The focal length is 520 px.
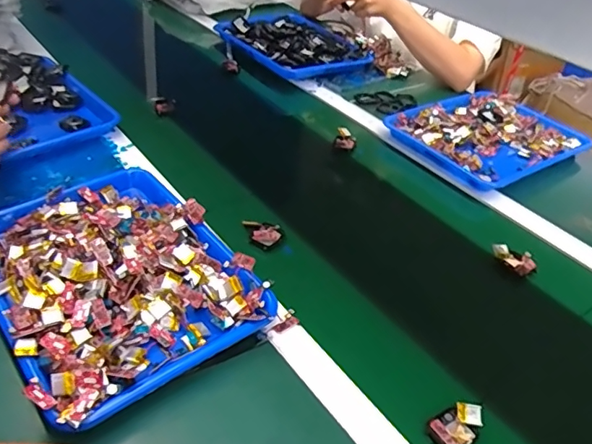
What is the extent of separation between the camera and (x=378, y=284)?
146.5 cm

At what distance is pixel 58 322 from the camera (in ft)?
1.62

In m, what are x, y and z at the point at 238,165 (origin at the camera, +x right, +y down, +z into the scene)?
(-0.143, -0.140, 1.293)

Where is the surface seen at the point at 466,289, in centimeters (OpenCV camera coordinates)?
(44.0, 17.5, 136.3)

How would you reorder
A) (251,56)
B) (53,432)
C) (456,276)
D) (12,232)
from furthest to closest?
(456,276)
(251,56)
(12,232)
(53,432)

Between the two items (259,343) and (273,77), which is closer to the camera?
(259,343)

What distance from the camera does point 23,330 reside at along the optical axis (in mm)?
487

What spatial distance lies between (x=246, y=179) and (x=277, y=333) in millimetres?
836

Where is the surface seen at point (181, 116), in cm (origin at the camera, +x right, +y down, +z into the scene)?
(-25.7, -23.8, 115.6)

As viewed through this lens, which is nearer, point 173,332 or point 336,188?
point 173,332

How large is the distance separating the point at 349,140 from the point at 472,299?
2.205 feet

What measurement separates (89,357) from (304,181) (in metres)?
1.01

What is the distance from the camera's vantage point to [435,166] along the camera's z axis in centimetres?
85.6

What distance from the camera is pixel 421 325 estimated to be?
1.40m

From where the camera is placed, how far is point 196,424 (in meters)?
0.51

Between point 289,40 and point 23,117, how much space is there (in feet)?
1.75

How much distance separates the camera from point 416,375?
0.73 meters

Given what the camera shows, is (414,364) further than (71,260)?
Yes

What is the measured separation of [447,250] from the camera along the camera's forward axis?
1.40m

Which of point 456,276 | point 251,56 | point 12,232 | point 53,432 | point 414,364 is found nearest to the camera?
point 53,432

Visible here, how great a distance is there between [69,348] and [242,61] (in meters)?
0.81

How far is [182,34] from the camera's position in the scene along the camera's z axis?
1.39 meters

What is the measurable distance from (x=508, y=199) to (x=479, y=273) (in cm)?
57.5
